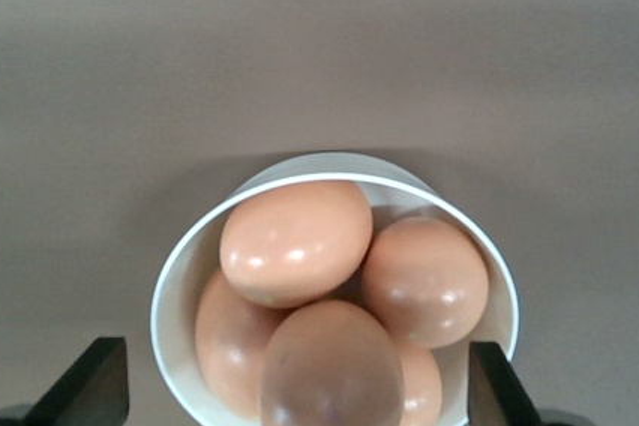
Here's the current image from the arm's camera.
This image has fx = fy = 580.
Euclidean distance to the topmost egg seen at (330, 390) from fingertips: 1.3 centimetres
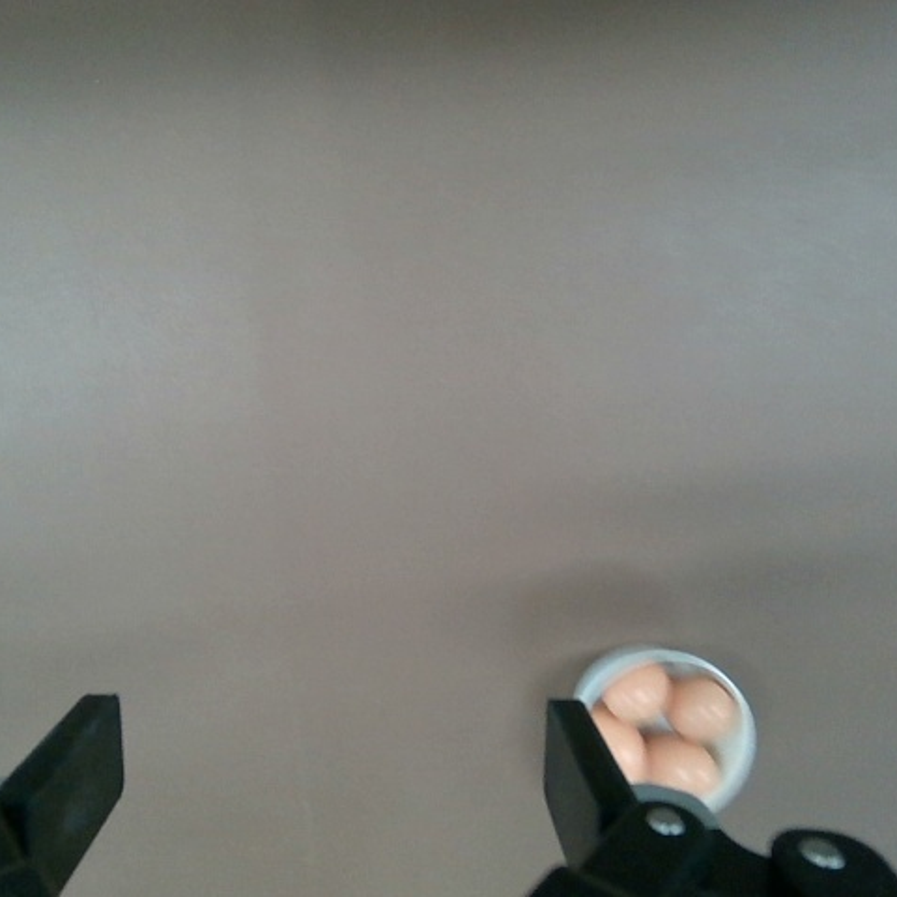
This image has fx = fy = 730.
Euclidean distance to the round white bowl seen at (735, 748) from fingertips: 42.1 centimetres
